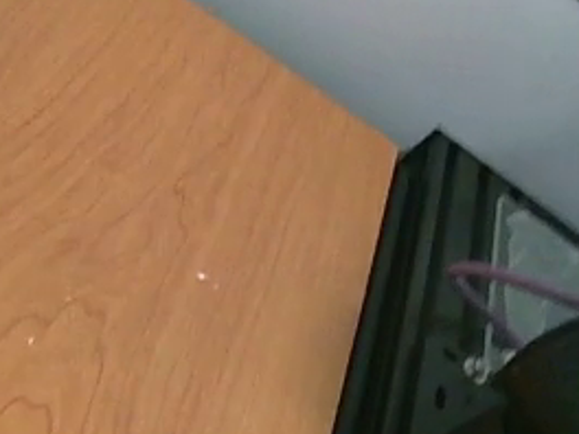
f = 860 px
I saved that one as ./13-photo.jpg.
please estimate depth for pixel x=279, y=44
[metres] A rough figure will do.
0.66 m

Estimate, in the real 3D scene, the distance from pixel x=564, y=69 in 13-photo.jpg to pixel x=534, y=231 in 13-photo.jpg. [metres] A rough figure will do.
0.12 m

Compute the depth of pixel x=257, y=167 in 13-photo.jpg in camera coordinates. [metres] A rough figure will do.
0.53 m

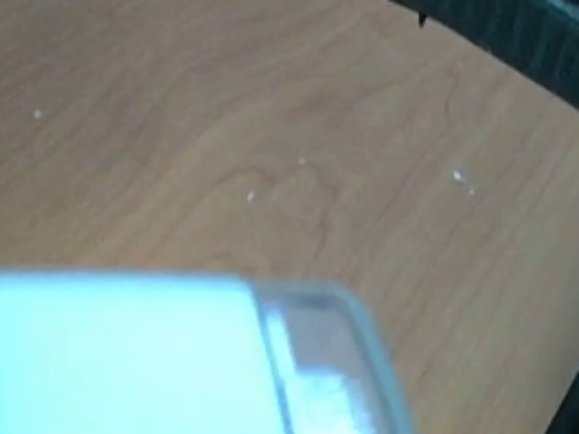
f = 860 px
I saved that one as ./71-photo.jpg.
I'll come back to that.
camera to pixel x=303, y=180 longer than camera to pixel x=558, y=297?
No

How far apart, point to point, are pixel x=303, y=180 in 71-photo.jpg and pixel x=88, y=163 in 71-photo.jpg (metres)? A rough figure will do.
0.09 m

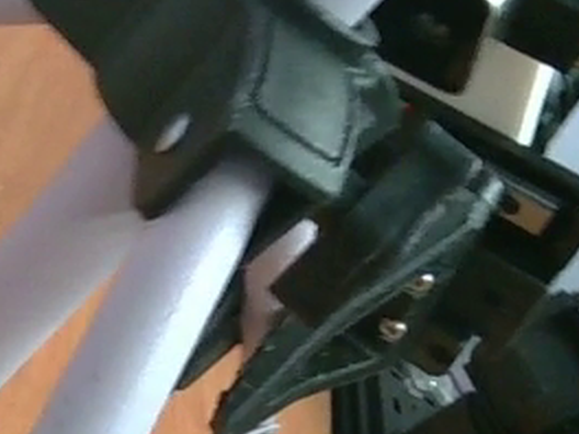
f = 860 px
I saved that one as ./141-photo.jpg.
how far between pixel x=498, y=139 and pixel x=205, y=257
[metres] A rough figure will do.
0.13 m

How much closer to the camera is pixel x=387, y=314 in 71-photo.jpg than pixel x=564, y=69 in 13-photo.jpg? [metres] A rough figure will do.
0.29 m

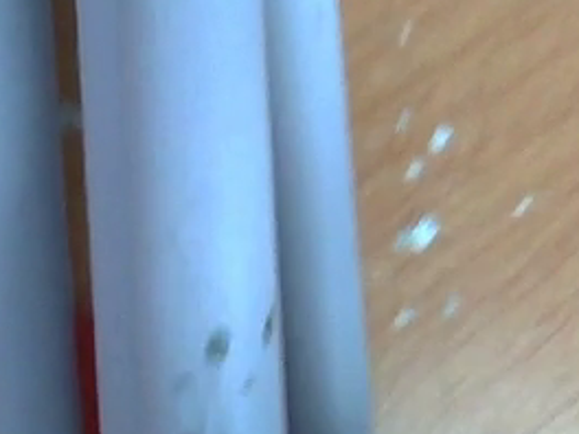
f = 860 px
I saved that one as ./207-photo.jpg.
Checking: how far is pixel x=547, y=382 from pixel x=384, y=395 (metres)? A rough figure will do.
0.03 m

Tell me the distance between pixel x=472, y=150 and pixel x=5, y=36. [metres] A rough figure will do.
0.07 m

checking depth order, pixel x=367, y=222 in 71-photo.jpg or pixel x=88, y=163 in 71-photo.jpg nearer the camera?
Pixel x=88, y=163 in 71-photo.jpg

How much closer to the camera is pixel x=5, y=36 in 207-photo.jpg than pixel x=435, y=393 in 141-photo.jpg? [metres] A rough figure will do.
0.54 m

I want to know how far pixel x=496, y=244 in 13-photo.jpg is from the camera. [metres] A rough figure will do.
0.63 m

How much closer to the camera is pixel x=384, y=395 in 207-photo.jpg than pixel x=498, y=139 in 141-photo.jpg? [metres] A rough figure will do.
0.10 m

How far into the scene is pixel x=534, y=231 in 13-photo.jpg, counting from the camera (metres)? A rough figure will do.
0.67 m

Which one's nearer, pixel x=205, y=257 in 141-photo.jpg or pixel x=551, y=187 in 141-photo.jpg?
Pixel x=205, y=257 in 141-photo.jpg

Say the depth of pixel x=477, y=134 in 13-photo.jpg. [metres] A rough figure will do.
0.68 m

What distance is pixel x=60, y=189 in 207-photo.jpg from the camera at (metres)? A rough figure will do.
0.11 m

